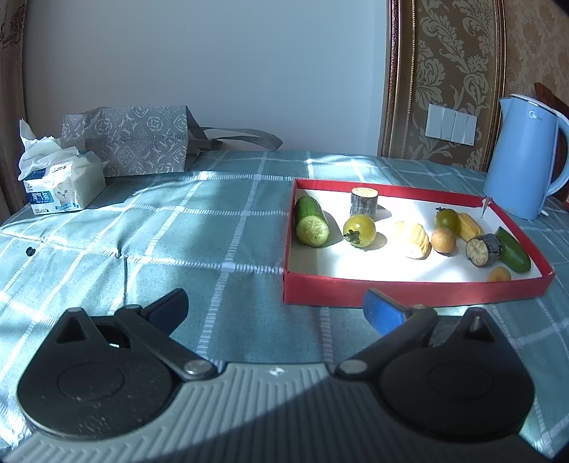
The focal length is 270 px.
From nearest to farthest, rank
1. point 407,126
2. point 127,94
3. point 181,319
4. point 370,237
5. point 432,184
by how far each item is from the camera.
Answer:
point 181,319 < point 370,237 < point 432,184 < point 407,126 < point 127,94

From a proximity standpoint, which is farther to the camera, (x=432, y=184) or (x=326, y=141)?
(x=326, y=141)

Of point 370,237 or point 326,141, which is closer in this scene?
point 370,237

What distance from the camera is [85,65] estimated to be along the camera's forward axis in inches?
22.56

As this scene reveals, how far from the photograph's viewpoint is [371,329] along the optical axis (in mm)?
187

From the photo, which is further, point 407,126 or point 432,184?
point 407,126

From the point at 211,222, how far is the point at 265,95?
0.464 metres

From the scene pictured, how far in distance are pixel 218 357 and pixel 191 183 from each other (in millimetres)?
307

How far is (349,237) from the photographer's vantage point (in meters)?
0.260

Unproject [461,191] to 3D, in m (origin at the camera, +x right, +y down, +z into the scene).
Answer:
(0.364, -0.068, 0.426)

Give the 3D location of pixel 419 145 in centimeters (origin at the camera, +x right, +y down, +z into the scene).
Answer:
(38.2, -21.3, 61.2)

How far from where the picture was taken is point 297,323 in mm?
193

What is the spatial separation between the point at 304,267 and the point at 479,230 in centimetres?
23.5

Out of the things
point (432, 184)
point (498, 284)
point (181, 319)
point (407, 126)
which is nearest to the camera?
point (181, 319)

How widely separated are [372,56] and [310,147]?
0.308m

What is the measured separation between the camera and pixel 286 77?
60.4 centimetres

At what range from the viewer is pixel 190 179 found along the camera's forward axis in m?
0.425

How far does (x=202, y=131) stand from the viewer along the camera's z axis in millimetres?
499

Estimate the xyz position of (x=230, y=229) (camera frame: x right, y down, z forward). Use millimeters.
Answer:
(-52, 5, 302)

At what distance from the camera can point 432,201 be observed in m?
0.342

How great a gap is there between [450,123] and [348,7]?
40.8cm

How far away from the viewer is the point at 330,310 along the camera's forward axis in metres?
0.206

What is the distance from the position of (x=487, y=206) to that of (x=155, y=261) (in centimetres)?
46.9
